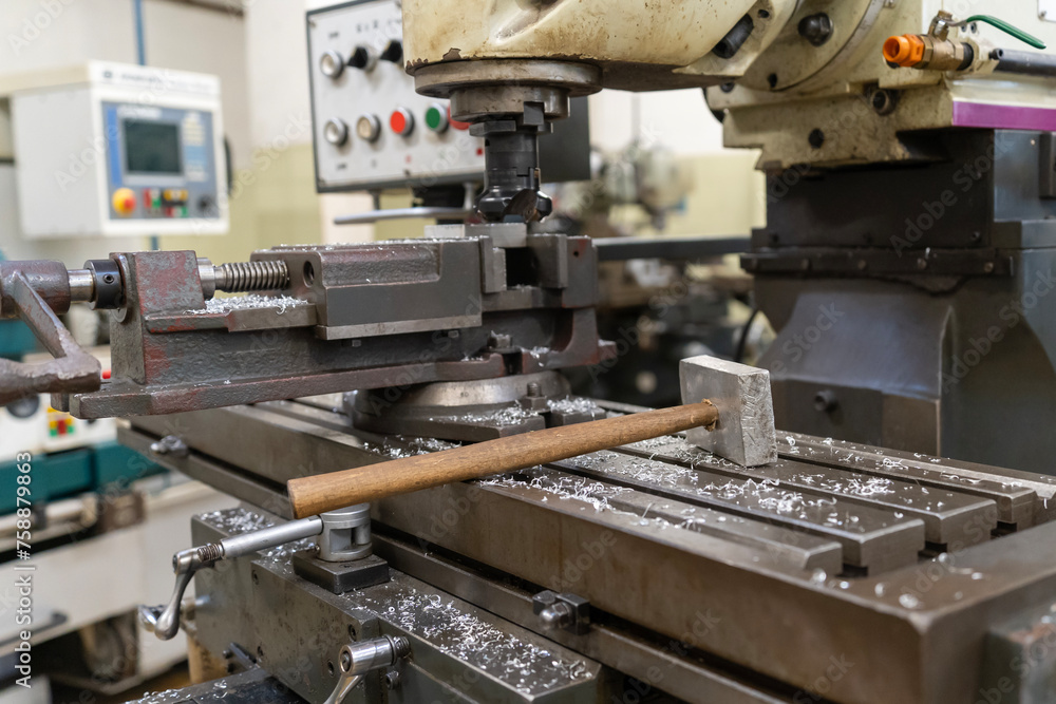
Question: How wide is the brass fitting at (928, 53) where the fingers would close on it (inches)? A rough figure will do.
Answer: It measures about 1in.

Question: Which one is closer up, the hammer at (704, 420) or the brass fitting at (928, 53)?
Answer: Going with the hammer.

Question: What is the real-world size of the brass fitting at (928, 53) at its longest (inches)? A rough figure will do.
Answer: Probably 3in.

